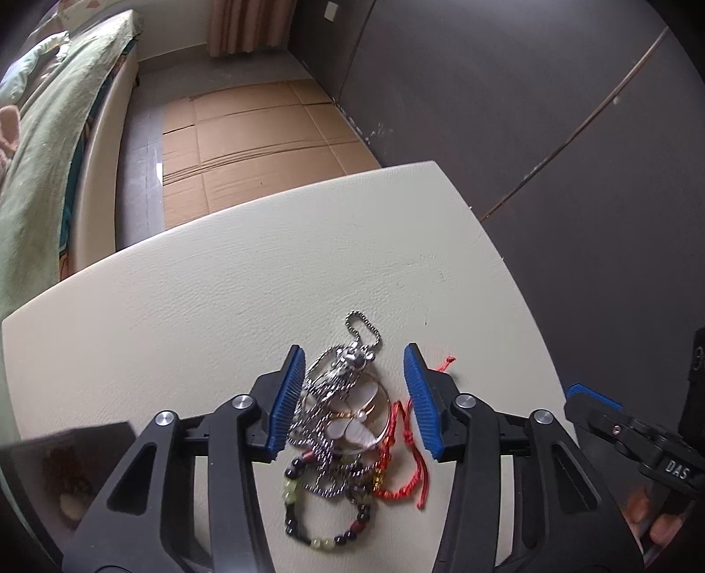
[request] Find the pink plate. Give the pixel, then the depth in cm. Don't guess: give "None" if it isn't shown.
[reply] None
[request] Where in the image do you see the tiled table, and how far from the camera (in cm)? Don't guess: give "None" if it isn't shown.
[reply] None
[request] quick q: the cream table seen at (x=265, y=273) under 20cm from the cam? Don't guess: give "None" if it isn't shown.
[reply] yes
